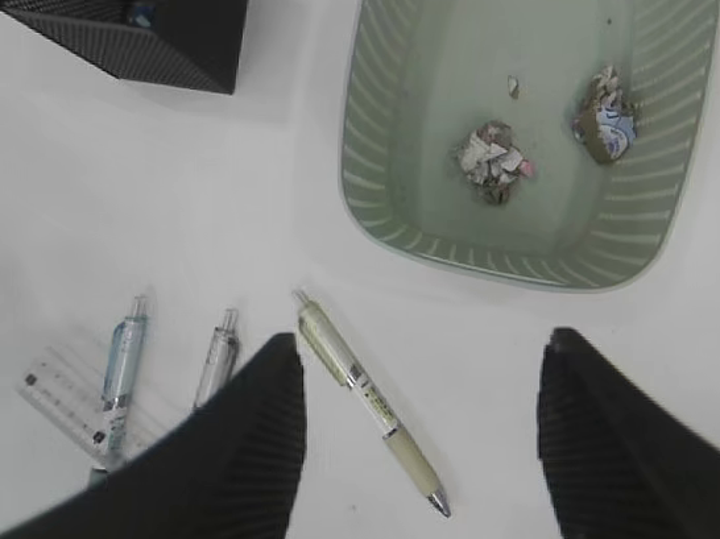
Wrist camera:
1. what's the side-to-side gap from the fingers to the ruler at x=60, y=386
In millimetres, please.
left: 199 millimetres
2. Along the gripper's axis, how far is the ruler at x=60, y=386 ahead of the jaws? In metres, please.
0.201 metres
